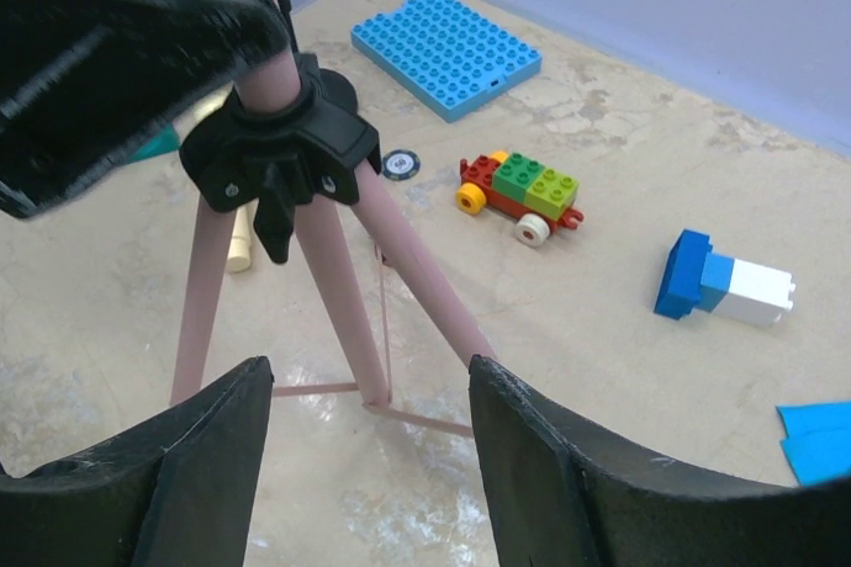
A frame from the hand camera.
<question>If the blue brick at (678,296) were turned to face toward the green wheeled brick at (516,175), which way would it face in the image, left or right?</question>
<answer>left</answer>
<question>If a tracker's offset is estimated x minus true x (rightward positive), and it put the estimate on the blue brick at (678,296) when the truth was the green wheeled brick at (516,175), is the offset positive or negative?</question>
<answer>positive</answer>
